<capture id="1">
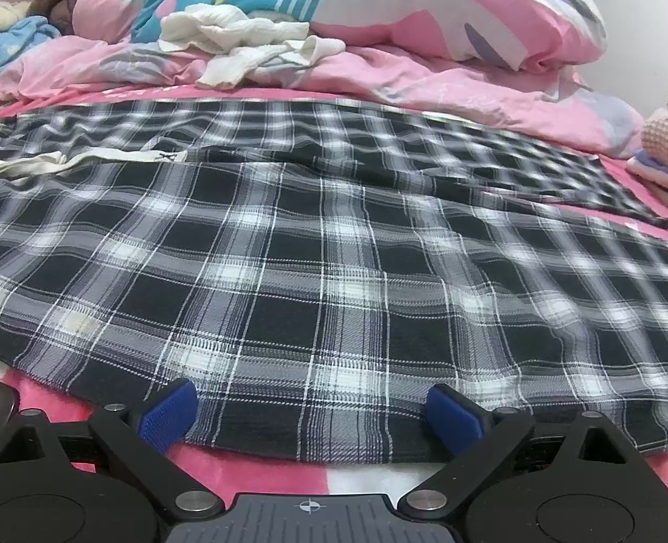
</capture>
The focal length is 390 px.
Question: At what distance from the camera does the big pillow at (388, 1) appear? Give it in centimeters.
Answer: 59.0

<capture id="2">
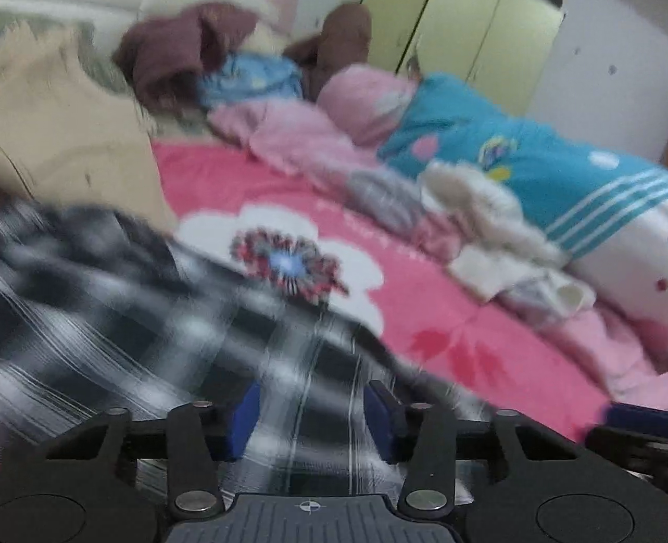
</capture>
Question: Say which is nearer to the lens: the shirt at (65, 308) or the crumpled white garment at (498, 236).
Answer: shirt

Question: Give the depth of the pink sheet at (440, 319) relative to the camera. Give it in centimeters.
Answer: 42.6

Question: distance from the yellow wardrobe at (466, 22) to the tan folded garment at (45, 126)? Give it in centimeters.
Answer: 200.3

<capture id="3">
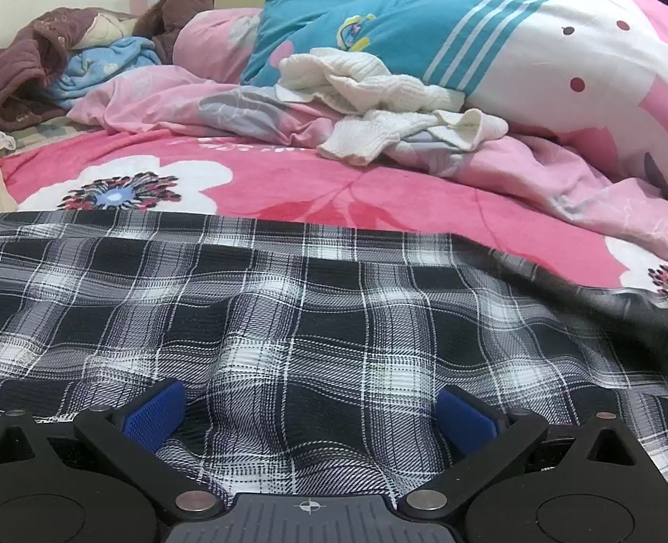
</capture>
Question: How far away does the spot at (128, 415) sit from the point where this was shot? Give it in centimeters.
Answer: 8.7

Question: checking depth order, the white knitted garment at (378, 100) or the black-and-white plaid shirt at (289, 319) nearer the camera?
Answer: black-and-white plaid shirt

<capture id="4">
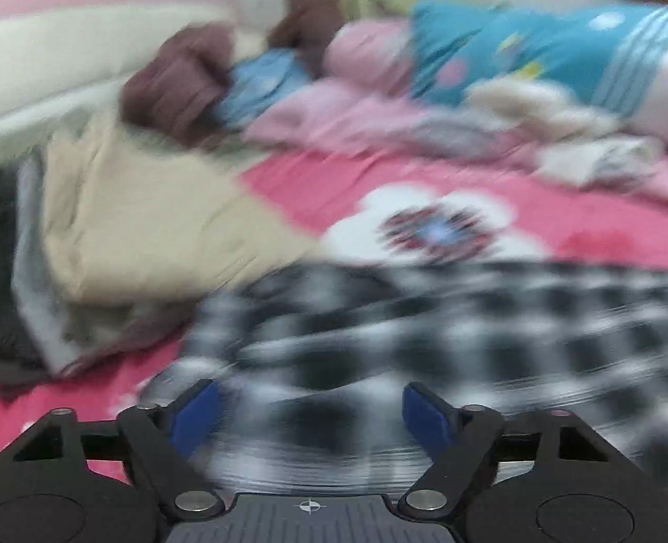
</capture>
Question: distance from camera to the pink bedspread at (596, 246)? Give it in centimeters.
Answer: 37.0

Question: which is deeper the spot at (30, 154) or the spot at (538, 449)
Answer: spot at (30, 154)

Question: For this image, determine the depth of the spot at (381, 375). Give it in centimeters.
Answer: 21.9

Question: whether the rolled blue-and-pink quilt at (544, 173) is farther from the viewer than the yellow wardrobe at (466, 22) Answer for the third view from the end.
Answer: No.

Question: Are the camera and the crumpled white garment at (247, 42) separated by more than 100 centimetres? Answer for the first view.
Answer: No.

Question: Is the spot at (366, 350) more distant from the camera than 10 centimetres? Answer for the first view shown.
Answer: Yes.

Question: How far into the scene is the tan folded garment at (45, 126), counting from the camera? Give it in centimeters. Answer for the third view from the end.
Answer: 26.7

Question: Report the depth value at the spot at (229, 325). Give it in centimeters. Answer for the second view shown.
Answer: 24.1

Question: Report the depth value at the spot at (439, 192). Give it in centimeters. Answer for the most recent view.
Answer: 49.2

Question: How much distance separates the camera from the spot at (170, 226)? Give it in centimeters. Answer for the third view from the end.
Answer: 36.6

